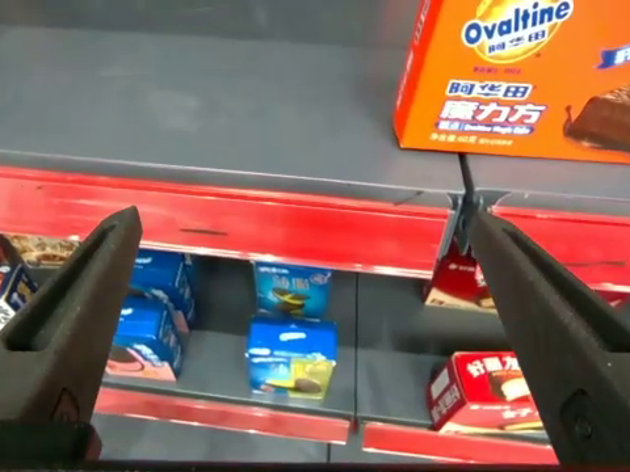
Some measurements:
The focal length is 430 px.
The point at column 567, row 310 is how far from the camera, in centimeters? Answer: The depth is 9.0 centimetres.
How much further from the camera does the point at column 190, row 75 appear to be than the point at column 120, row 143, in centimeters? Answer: 4.6 centimetres farther.
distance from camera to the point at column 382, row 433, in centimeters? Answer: Around 55.6 centimetres.
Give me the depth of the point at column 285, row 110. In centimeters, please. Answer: I'd say 26.1 centimetres.
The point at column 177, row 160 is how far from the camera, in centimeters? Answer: I'd estimate 22.9 centimetres.
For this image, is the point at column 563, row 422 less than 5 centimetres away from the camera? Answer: No.
